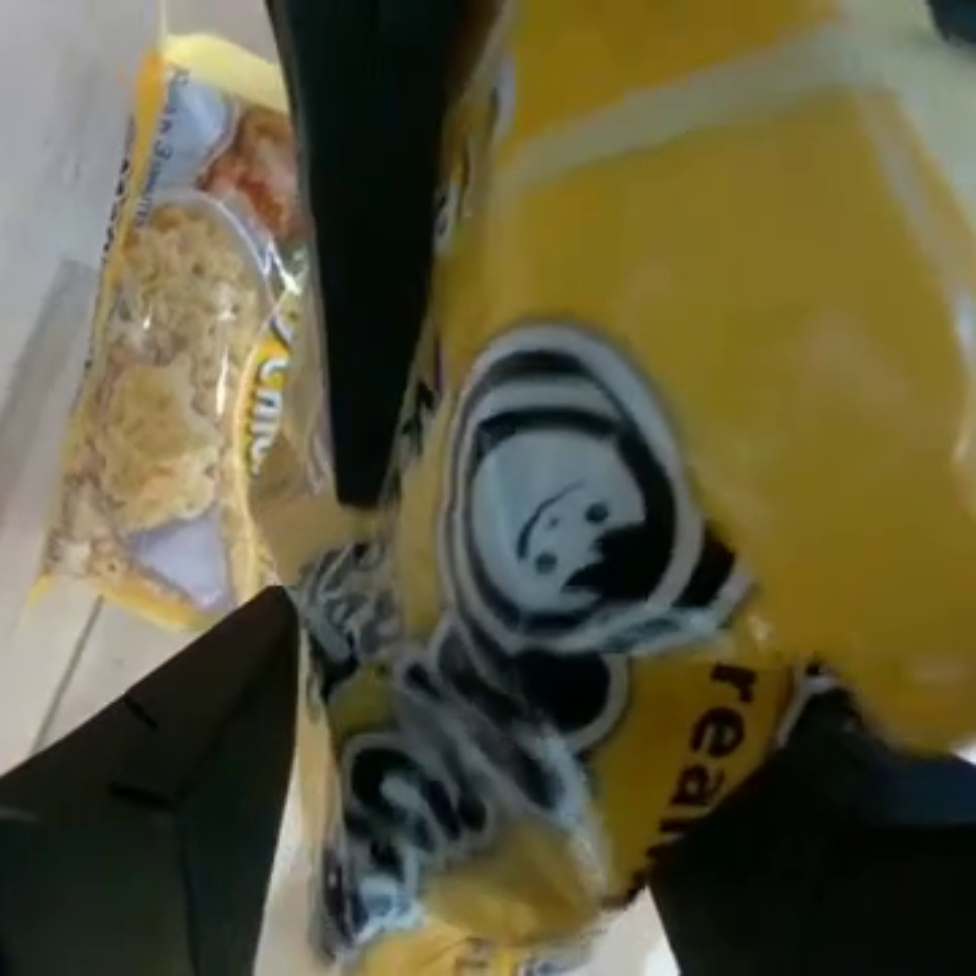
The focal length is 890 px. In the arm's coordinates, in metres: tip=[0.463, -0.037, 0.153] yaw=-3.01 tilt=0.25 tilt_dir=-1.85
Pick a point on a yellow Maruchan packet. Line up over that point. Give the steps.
Yellow Maruchan packet: pixel (719, 492)
Where the gripper would land: (463, 639)
Offset right in the image ≈ 0.012 m
Offset up in the image ≈ 0.024 m
Image right, in the arm's axes = (cos(yaw), sin(yaw)) = (cos(-3.01), sin(-3.01)) = (-0.991, -0.131)
Image up, in the arm's axes = (-sin(yaw), cos(yaw)) = (0.131, -0.991)
Move = offset right * image right + offset up * image up = 0.012 * (-0.991, -0.131) + 0.024 * (0.131, -0.991) = (-0.009, -0.025) m
New position = tip + move = (0.463, -0.037) + (-0.009, -0.025) = (0.454, -0.062) m
Distance to move = sqrt((-0.009)^2 + (-0.025)^2) = 0.027 m
Lined up already (within 0.02 m)? 0.027 >= 0.02, so no
